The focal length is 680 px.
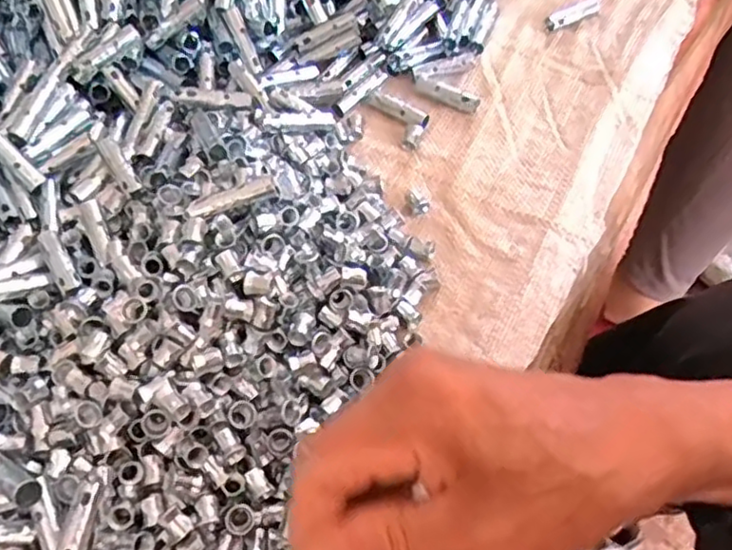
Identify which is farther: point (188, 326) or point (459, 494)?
point (188, 326)

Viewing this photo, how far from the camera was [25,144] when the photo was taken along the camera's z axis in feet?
1.192

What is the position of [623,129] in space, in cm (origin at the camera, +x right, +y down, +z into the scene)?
(15.6, -8.8, 40.6)

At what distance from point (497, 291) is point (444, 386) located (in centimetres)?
15.1

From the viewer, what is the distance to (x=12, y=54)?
39.0cm

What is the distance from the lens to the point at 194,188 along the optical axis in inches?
13.36

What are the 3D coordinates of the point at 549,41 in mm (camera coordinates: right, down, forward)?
(123, -157, 452)

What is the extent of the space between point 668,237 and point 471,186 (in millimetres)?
420

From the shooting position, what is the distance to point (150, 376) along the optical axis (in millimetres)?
296

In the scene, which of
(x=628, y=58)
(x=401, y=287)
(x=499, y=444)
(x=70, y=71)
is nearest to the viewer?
(x=499, y=444)

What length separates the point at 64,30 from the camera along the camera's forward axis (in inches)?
15.26

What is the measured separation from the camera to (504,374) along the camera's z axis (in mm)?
217

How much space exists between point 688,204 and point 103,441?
613mm

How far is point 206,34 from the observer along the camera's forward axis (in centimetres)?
41.3

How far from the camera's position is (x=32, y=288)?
0.329m

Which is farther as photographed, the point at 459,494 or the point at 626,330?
the point at 626,330

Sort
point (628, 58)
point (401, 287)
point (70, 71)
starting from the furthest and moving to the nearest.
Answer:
1. point (628, 58)
2. point (70, 71)
3. point (401, 287)

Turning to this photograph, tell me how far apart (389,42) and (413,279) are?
0.543 ft

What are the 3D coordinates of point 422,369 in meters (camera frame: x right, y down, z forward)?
(0.018, 0.029, 0.212)

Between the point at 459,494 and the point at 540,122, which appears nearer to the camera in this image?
the point at 459,494

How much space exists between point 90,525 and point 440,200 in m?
0.237

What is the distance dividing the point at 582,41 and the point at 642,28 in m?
0.039

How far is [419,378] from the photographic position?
20.9 centimetres
